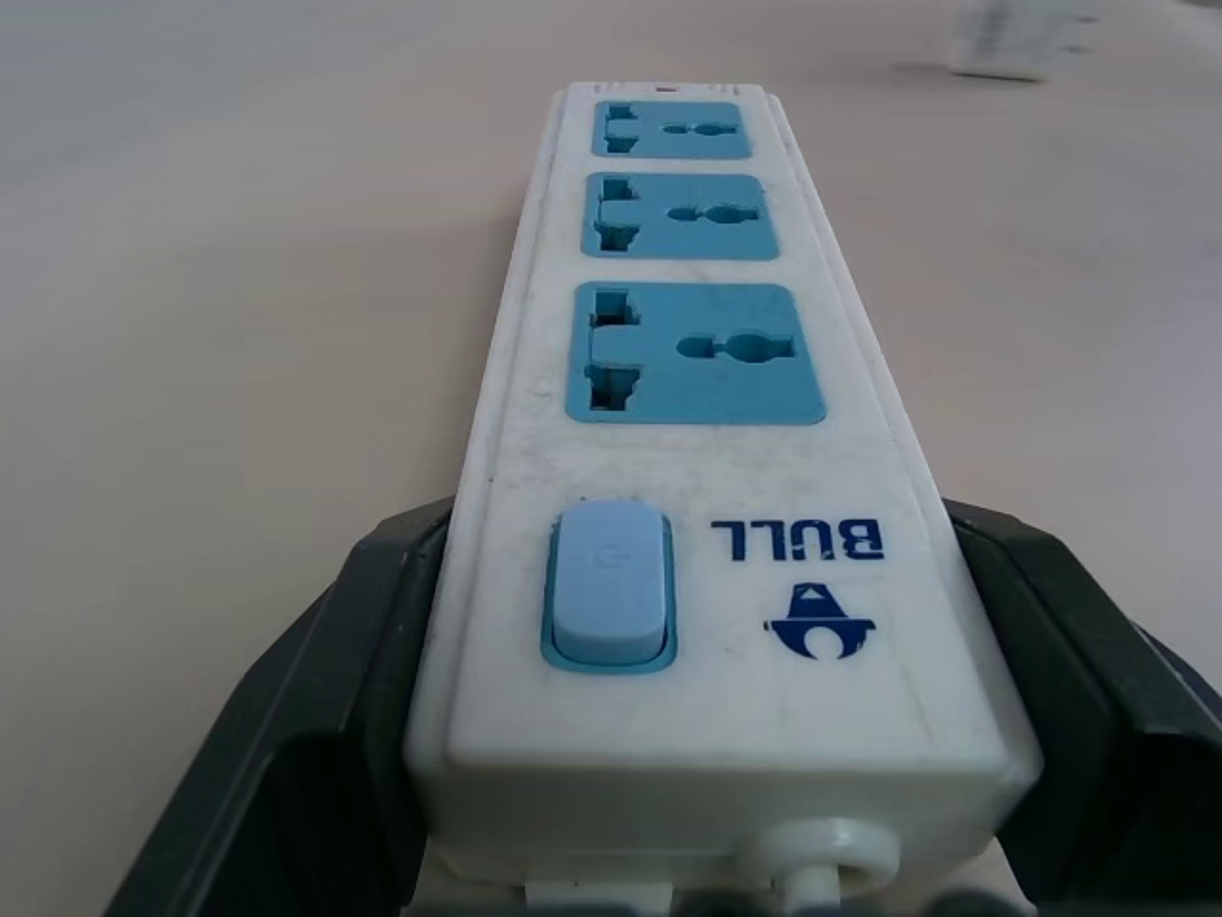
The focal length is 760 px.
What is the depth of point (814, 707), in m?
0.067
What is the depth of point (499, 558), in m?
0.076
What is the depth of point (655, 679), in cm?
6.8
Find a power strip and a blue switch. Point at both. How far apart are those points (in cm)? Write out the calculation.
Power strip: pixel (715, 667), depth ≈ 6.9 cm
Blue switch: pixel (608, 610), depth ≈ 6.9 cm
Difference across the image ≈ 1.1 cm
Depth difference = 6.9 - 6.9 = 0.0 cm
Straight-line distance = sqrt(difference across the image^2 + depth difference^2) = sqrt(1.1^2 + 0.0^2) = 1.1 cm
